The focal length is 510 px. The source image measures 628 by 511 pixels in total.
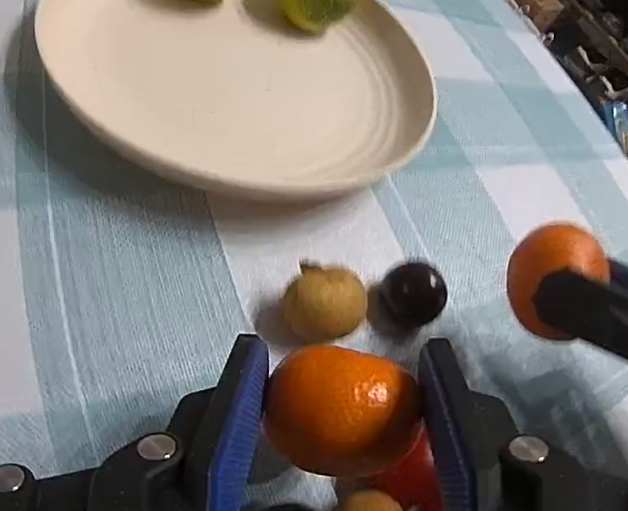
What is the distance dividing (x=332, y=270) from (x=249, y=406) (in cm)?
9.5

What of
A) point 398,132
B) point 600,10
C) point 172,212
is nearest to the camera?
point 172,212

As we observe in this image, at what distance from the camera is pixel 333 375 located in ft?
0.36

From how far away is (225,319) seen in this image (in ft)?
0.63

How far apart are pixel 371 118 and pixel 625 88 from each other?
170.6cm

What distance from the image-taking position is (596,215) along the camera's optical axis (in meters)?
0.33

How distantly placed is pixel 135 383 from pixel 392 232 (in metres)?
0.14

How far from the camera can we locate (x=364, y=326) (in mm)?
212

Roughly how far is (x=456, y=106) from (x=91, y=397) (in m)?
0.28

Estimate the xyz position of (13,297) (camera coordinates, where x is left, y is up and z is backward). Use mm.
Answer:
(109, -17, -163)

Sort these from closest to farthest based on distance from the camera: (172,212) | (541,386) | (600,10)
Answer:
(172,212), (541,386), (600,10)

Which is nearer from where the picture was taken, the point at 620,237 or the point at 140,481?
the point at 140,481

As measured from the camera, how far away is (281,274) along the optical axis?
211 millimetres

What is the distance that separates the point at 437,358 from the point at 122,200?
148 millimetres

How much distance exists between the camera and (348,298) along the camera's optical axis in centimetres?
18.5

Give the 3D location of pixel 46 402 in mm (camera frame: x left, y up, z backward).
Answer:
(90, -50, -151)

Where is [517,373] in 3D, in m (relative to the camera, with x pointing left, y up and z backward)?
(-0.098, -0.058, -0.230)

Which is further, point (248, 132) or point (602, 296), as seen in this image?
point (248, 132)

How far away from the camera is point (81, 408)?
15.5cm

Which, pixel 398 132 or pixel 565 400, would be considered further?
pixel 398 132

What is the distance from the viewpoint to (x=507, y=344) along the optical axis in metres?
0.24

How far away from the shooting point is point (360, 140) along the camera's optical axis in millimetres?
267

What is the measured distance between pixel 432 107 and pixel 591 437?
0.641 ft
